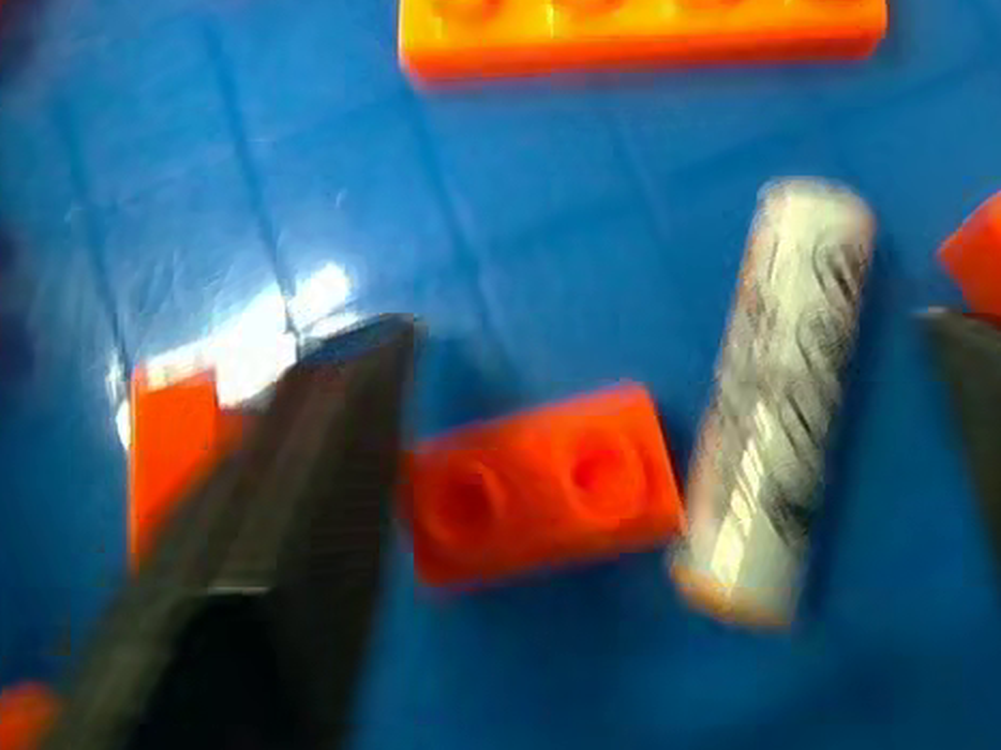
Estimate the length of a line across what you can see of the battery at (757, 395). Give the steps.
True size ≈ 1.4 cm
Endpoints: (713, 386), (834, 413)
Apparent size = sqrt((834 - 713)^2 + (413 - 386)^2) = 124 px
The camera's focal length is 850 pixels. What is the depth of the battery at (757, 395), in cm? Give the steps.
Distance from the camera = focal length * true size / apparent size = 850 * 1.4 / 124 = 9.6 cm
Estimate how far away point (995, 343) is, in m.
0.083
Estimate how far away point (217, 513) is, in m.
0.066
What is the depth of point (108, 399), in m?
0.113
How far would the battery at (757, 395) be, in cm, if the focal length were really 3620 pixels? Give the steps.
Distance from the camera = focal length * true size / apparent size = 3620 * 1.4 / 124 = 40.9 cm
